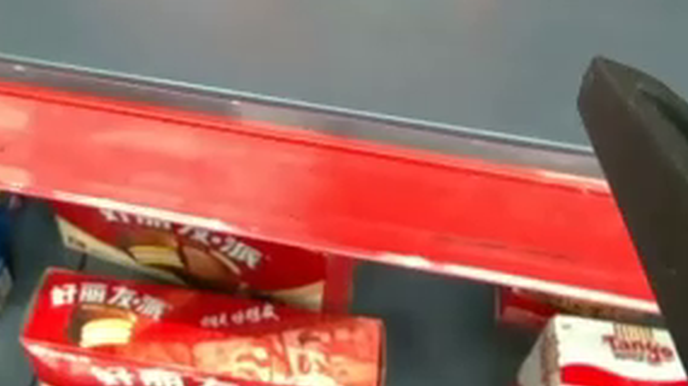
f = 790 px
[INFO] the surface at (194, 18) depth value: 28 cm.
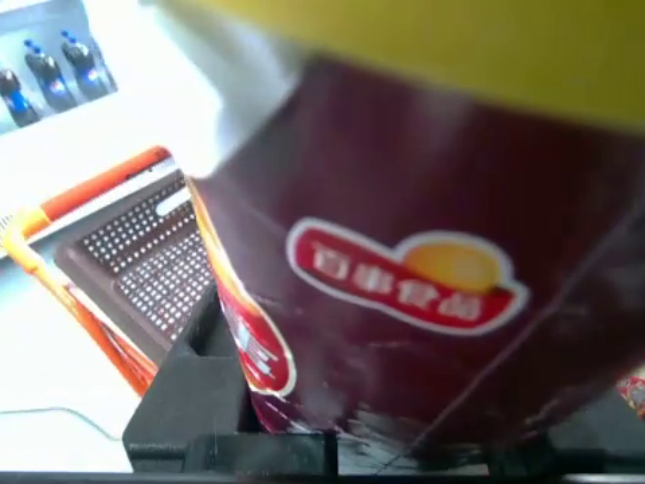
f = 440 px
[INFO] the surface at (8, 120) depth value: 141 cm.
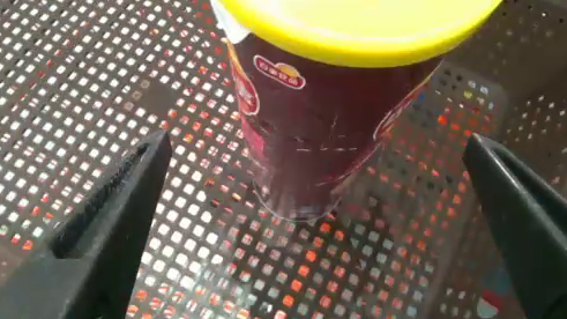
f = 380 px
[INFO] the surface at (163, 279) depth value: 26 cm.
